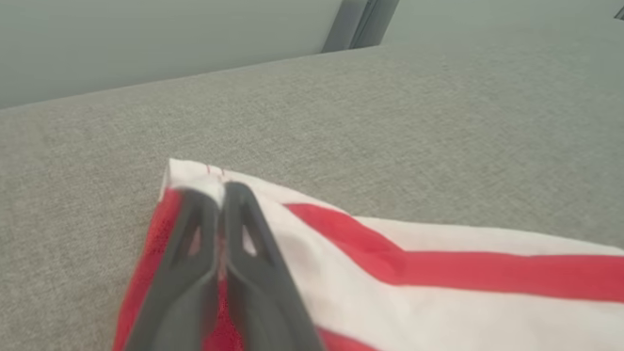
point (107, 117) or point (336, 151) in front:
point (107, 117)
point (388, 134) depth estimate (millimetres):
225
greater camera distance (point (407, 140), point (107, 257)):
point (407, 140)
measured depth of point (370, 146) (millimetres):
215
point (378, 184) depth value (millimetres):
197
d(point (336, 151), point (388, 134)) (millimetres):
33
